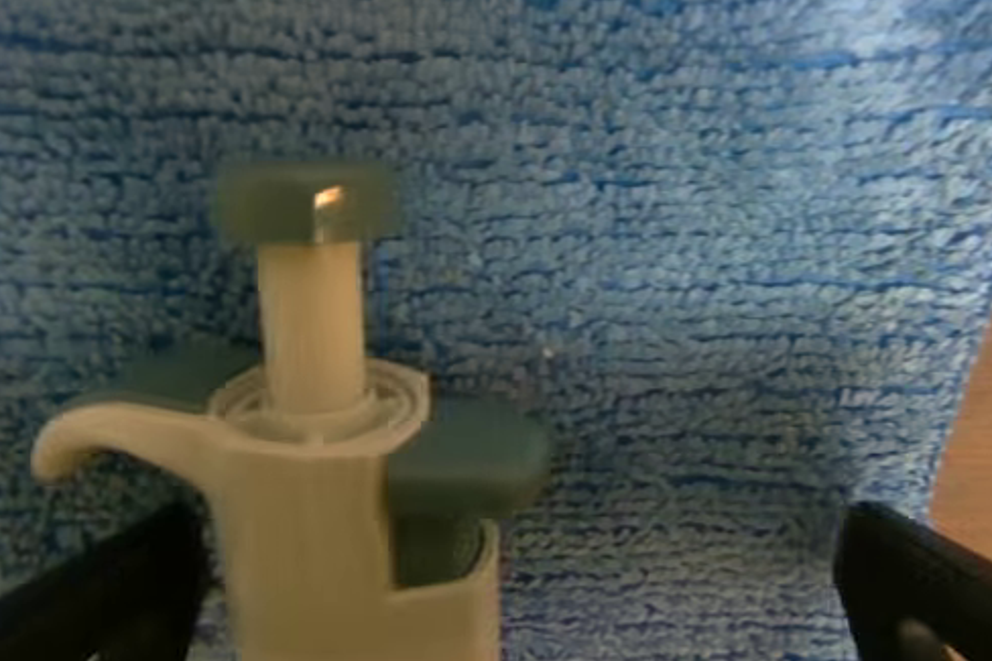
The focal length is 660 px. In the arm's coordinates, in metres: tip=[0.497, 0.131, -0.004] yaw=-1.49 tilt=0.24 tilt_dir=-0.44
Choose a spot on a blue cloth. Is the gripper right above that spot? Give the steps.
Blue cloth: at (722, 198)
Going straight down, the gripper lands at: (506, 540)
Error right in the image ≈ 0.028 m
Error up in the image ≈ 0.050 m
Image right, in the arm's axes = (cos(yaw), sin(yaw)) = (cos(-1.49), sin(-1.49)) = (0.081, -0.997)
Image up, in the arm's axes = (-sin(yaw), cos(yaw)) = (0.997, 0.081)
Move = error right * image right + error up * image up = 0.028 * (0.081, -0.997) + 0.050 * (0.997, 0.081) = (0.052, -0.024) m
New position = tip + move = (0.497, 0.131) + (0.052, -0.024) = (0.549, 0.107) m
Distance to move = sqrt(0.052^2 + (-0.024)^2) = 0.057 m
Lined up (within 0.02 m)? 0.057 >= 0.02, so no
